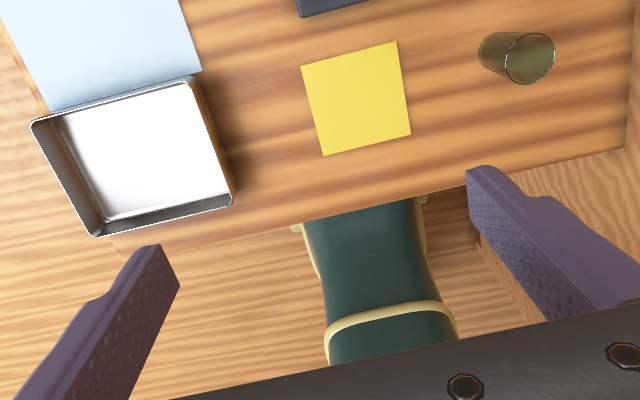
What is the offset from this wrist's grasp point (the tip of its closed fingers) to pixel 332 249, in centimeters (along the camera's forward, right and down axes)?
(92.3, 3.4, 11.6)

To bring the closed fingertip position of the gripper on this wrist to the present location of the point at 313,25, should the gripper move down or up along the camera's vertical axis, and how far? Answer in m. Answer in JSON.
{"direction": "up", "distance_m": 0.234}

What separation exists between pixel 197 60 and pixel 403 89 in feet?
0.91

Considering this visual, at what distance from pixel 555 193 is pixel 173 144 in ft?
2.45

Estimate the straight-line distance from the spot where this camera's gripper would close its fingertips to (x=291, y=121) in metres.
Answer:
0.45

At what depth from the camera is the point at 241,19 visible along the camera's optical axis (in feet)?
1.74

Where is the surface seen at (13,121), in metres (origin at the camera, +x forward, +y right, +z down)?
(1.342, -0.985, -0.252)

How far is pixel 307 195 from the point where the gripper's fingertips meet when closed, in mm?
484

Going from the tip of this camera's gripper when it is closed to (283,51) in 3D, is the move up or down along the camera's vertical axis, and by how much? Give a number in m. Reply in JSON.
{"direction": "up", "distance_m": 0.206}

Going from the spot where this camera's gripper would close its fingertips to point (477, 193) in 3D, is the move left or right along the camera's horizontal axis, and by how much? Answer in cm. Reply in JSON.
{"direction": "right", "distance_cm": 5.2}

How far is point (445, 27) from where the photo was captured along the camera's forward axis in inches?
21.25

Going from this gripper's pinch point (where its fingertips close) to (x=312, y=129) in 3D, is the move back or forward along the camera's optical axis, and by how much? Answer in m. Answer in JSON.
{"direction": "forward", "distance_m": 0.440}

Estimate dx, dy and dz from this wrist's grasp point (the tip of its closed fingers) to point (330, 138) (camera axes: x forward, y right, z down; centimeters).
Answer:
(44.3, 1.7, -9.9)

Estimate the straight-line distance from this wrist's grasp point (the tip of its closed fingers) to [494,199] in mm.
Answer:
62

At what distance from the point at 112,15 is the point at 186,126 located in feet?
0.52

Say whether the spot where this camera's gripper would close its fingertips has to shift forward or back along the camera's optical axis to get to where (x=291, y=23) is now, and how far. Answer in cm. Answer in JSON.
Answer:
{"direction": "forward", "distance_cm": 38.0}

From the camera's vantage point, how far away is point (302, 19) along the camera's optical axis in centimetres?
53.1

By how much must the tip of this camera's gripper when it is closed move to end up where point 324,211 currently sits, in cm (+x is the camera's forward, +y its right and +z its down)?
(49.5, 0.9, 0.7)

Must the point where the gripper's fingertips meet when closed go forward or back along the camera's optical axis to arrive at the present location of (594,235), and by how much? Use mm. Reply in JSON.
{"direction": "back", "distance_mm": 57}

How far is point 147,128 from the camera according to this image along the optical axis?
0.58 meters
